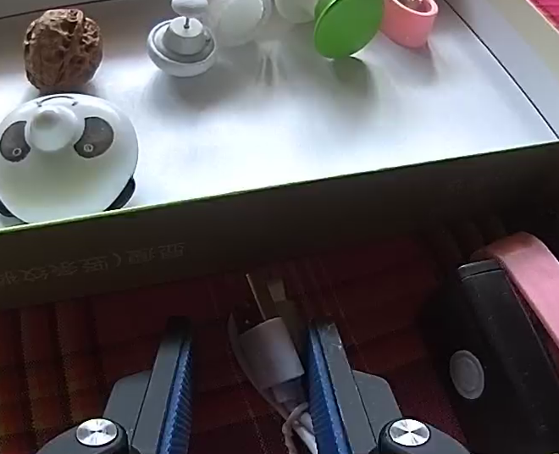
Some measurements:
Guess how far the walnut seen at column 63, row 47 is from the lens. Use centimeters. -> 15.4 centimetres.
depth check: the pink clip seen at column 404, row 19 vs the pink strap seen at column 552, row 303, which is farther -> The pink clip.
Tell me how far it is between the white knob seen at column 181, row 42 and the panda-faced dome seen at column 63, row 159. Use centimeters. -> 6.4 centimetres.
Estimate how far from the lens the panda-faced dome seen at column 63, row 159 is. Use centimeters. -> 13.2 centimetres.
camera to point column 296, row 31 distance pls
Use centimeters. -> 20.7 centimetres.
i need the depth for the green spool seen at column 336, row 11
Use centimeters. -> 17.9 centimetres.
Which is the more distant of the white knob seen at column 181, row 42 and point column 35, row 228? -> The white knob seen at column 181, row 42.
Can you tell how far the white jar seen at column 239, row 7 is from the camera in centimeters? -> 18.2 centimetres.
